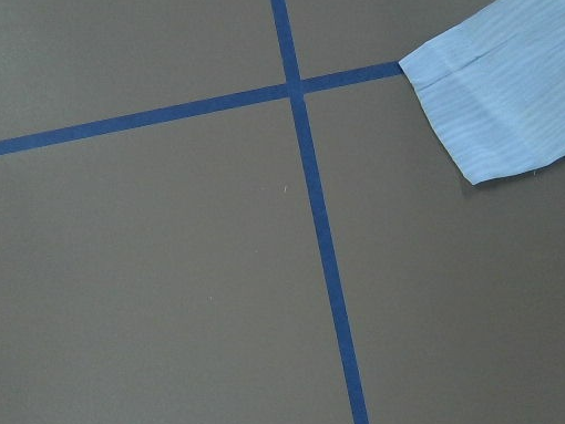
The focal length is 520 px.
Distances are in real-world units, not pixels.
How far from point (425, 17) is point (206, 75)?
0.521 ft

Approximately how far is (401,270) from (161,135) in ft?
0.632

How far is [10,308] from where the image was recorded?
0.359m

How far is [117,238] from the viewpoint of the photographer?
36.1 cm

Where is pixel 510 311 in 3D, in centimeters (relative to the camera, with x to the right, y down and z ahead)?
(15.6, 6.8, 35.3)

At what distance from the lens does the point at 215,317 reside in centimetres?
35.6

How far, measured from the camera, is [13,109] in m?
0.367

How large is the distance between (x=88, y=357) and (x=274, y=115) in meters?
0.214

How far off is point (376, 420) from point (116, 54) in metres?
0.313

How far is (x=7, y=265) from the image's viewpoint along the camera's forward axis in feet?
1.185

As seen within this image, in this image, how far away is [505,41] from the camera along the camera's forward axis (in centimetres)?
36.2

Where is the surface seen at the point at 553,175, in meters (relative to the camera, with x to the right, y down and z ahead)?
(0.187, -0.025, 0.358)

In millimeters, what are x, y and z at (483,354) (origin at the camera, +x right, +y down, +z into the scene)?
(138, 98, 352)

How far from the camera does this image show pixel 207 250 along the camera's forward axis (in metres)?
0.359

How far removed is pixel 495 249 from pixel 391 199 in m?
0.079

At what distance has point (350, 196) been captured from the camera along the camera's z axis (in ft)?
1.179

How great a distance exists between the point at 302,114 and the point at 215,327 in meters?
0.161

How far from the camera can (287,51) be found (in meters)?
0.366
